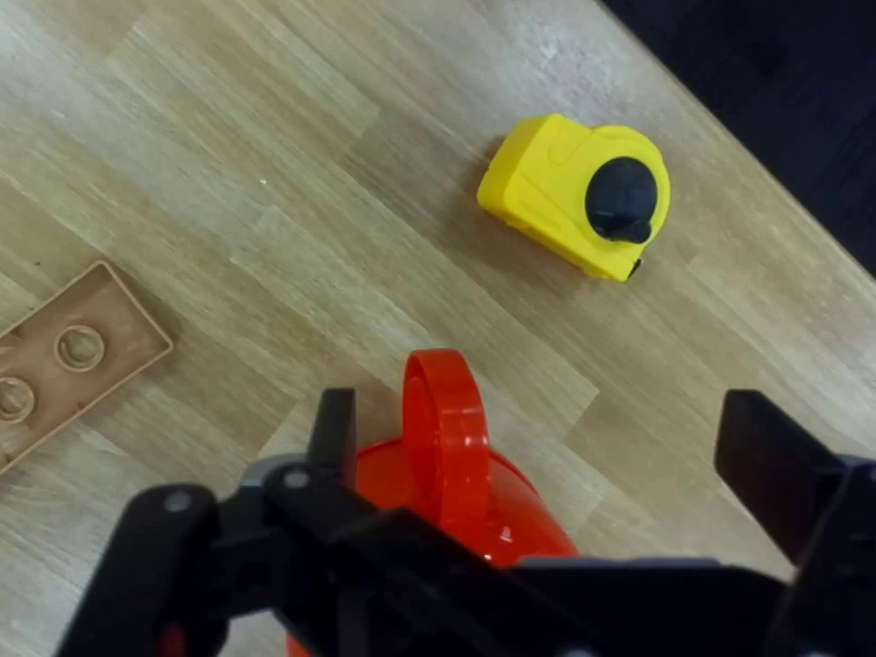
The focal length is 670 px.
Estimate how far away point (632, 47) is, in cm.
27.6
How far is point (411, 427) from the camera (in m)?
0.228
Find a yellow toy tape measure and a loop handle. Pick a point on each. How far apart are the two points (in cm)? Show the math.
Yellow toy tape measure: pixel (552, 196), depth ≈ 24.1 cm
Loop handle: pixel (464, 447), depth ≈ 18.9 cm
Difference across the image ≈ 8.9 cm
Depth difference = 24.1 - 18.9 = 5.2 cm
Straight-line distance = √(difference across the image² + depth difference²) = √(8.9² + 5.2²) = 10.3 cm
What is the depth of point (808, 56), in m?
1.137
